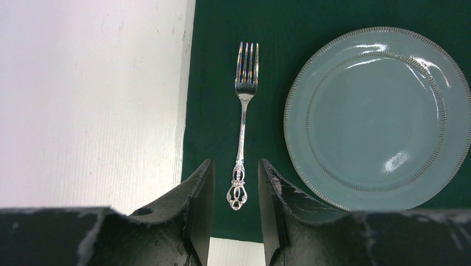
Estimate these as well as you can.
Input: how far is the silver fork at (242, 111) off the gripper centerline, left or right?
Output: Right: 0.7 cm
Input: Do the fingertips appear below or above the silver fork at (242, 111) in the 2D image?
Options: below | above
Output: below
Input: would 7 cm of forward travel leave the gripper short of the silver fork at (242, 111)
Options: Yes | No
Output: Yes
